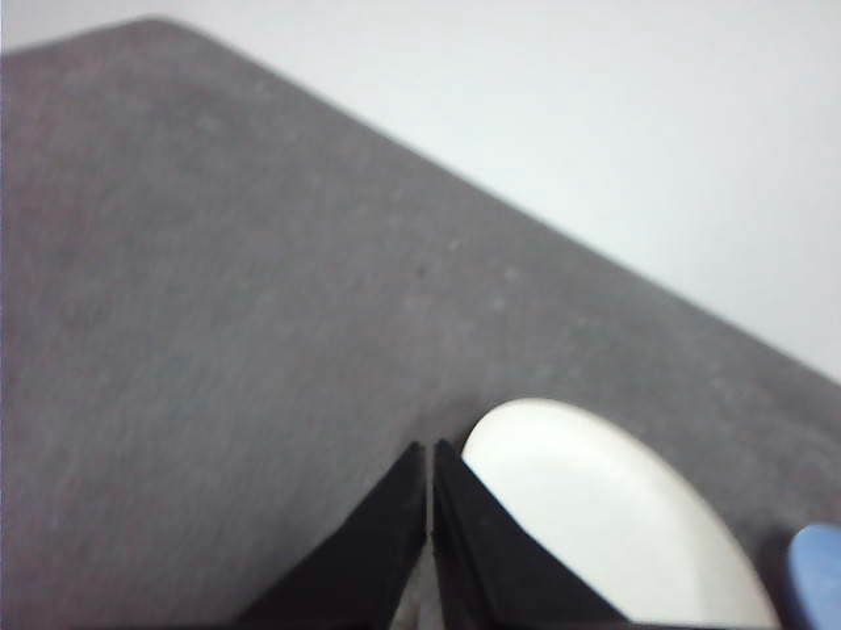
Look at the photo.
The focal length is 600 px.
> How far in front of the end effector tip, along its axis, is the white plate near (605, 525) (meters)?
0.186 m
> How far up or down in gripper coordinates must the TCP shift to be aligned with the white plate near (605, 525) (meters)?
0.172 m down
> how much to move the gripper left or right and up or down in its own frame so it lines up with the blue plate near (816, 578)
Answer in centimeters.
26.9 cm to the right; 24.8 cm down
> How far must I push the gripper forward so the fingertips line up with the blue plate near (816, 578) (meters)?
0.222 m
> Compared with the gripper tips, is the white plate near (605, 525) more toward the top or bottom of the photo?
Bottom
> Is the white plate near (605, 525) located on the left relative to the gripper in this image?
No
